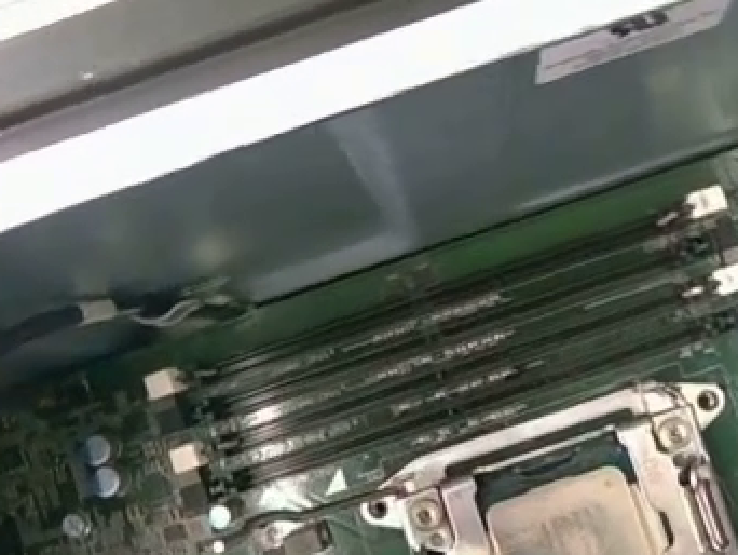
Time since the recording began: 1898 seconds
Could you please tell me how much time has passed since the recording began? 1898 seconds
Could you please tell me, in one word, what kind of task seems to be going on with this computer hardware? Maintenance
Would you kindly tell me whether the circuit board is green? Yes, the circuit board is green.
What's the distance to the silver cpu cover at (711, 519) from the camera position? Roughly 21.3 centimetres.
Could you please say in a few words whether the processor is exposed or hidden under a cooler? Exposed, with no cooler
